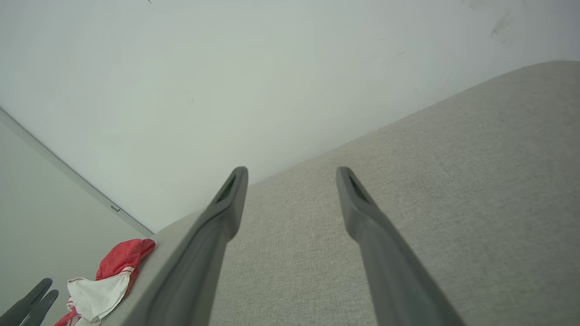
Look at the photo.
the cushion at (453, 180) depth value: 245 mm.
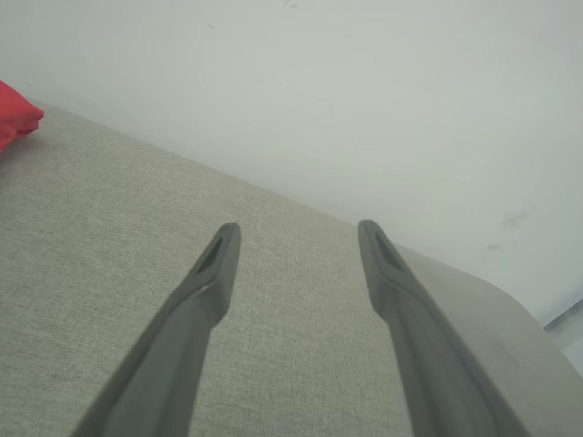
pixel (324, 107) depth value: 578 mm.
